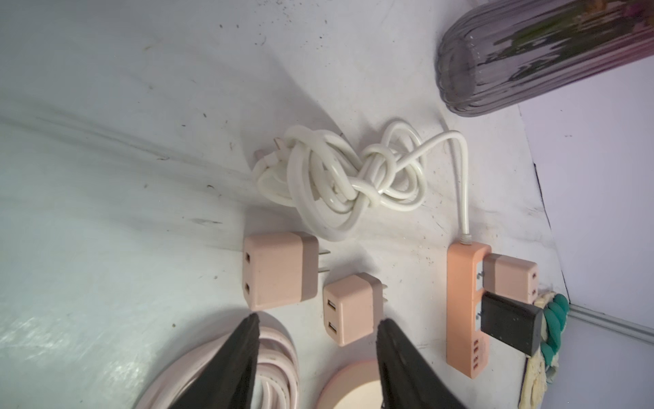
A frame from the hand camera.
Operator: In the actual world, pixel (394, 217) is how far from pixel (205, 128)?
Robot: About 181 mm apart.
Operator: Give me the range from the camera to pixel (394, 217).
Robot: Close to 234 mm.
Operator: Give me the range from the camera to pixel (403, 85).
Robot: About 228 mm from the camera.
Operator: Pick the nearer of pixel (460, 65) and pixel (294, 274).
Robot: The closer one is pixel (294, 274).
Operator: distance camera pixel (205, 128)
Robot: Maybe 137 mm.
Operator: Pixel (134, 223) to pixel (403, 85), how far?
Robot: Close to 241 mm.
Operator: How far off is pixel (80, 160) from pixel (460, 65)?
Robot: It's about 302 mm.
